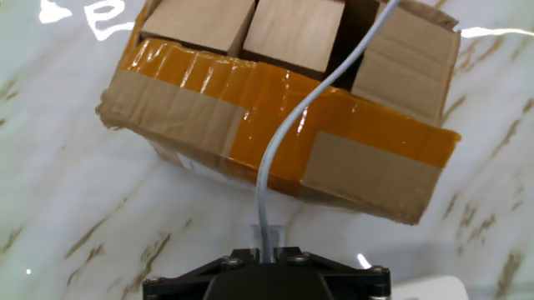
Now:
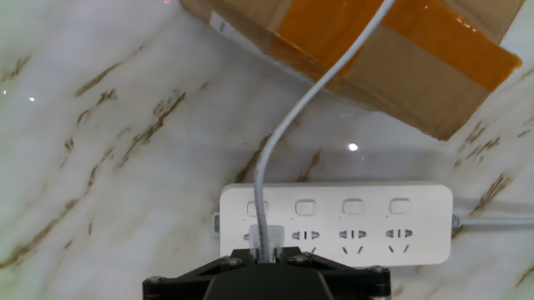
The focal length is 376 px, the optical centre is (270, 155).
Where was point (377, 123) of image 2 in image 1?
[365, 225]
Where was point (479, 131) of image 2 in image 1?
[470, 213]
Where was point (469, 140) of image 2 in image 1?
[463, 224]
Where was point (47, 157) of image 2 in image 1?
out of view
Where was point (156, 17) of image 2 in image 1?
[137, 169]
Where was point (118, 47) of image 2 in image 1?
[104, 204]
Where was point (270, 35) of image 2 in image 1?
[225, 160]
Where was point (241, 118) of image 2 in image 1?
[229, 247]
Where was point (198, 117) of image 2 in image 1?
[185, 255]
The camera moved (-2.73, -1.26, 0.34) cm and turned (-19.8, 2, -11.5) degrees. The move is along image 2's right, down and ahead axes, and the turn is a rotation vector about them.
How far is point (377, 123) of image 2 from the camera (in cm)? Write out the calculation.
In image 1: (365, 225)
Lens distortion: small
With the camera's turn undone = (365, 225) rotated by (19.8, -2, 11.5) degrees = (348, 111)
Shift in x = 348 - 377 = -29 px
Pixels from centre = 348 - 270 = 78 px
Depth = (focal length × move right - pixels from centre × move ahead) / shift = (376 × (-2.73) - 78 × 0.34) / (-29) = (-1026.48 - 26.52) / (-29) = -1053 / (-29) = 36.3 cm
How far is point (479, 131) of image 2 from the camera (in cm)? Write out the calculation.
In image 1: (470, 213)
Lens distortion: small
With the camera's turn undone = (470, 213) rotated by (19.8, -2, 11.5) degrees = (449, 120)
Shift in x = 449 - 479 = -30 px
Pixels from centre = 449 - 270 = 179 px
Depth = (focal length × move right - pixels from centre × move ahead) / shift = (376 × (-2.73) - 179 × 0.34) / (-30) = (-1026.48 - 60.86) / (-30) = -1087.34 / (-30) = 36.2 cm
